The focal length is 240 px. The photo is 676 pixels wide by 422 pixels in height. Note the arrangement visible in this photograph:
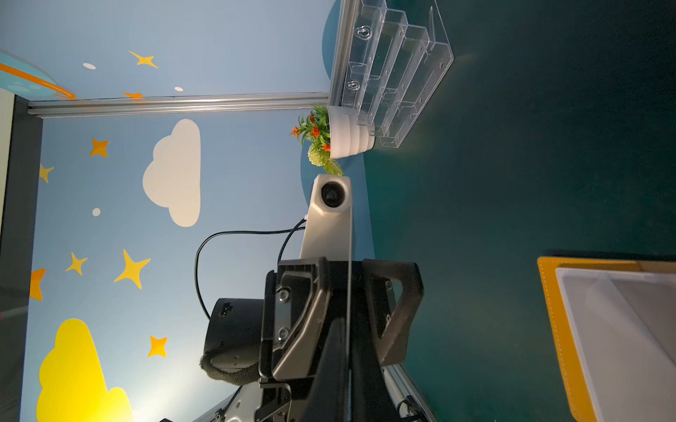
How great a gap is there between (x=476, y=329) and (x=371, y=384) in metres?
0.282

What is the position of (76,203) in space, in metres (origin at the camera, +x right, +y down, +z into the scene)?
(-0.758, 0.028, 0.680)

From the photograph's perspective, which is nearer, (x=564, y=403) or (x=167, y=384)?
(x=564, y=403)

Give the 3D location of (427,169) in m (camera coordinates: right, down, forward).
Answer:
(0.133, -0.034, 0.364)

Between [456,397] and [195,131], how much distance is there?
87.2cm

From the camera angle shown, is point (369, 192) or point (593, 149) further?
point (369, 192)

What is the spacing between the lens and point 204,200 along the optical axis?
72.4 cm

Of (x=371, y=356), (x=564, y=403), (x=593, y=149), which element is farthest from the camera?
(x=564, y=403)

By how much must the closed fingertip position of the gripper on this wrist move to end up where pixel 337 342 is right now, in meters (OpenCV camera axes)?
(0.000, -0.005, -0.018)

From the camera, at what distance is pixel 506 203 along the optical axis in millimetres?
221

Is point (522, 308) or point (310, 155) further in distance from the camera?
point (310, 155)

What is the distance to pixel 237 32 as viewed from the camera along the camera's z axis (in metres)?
0.530

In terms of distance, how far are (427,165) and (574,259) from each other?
21.8 cm

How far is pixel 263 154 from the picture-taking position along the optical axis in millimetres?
765

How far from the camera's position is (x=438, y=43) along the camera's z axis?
288 millimetres

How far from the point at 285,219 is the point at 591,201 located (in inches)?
26.87

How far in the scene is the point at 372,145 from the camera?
62.8 centimetres

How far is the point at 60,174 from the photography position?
685 millimetres

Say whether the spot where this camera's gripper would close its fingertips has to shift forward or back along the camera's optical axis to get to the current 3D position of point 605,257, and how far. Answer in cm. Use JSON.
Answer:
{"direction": "forward", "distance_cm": 5.7}

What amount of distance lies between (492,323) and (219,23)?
67.6 centimetres

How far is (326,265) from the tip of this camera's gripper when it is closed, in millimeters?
26

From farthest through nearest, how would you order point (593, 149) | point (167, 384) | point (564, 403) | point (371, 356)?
point (167, 384) > point (564, 403) > point (593, 149) > point (371, 356)

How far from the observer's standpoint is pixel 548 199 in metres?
0.182

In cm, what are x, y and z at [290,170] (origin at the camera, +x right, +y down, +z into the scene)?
(-16.2, -7.0, 76.8)

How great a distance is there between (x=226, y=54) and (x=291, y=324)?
0.653 metres

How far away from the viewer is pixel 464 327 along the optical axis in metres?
0.301

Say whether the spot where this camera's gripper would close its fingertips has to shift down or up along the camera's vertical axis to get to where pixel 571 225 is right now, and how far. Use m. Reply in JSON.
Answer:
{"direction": "up", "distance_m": 0.028}
